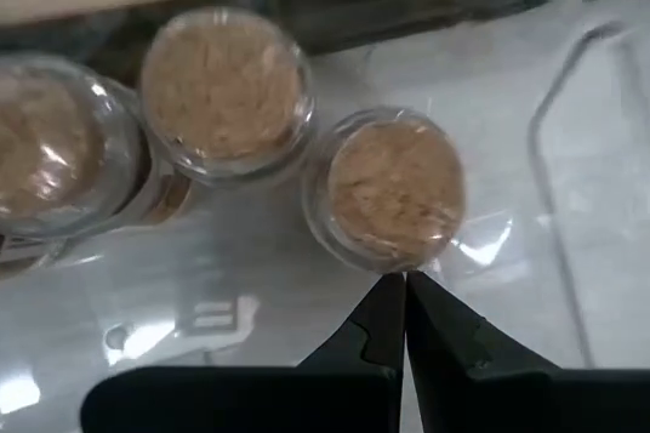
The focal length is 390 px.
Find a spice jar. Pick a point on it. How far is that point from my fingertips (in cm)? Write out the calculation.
Where the fingertips would meet: pixel (407, 290), depth ~ 11.0 cm
Spice jar: pixel (383, 174), depth ~ 8.7 cm
Ahead = object depth - fingertip depth = 8.7 - 11.0 = -2.3 cm
Right of the fingertips ~ -0.7 cm
Down from the fingertips ~ -3.0 cm
Straight-line distance = sqrt(ahead**2 + right**2 + down**2) = sqrt((-2.3)**2 + (-0.7)**2 + (-3.0)**2) = 3.8 cm
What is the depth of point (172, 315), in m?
0.141
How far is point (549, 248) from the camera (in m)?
0.162
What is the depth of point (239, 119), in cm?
8.1
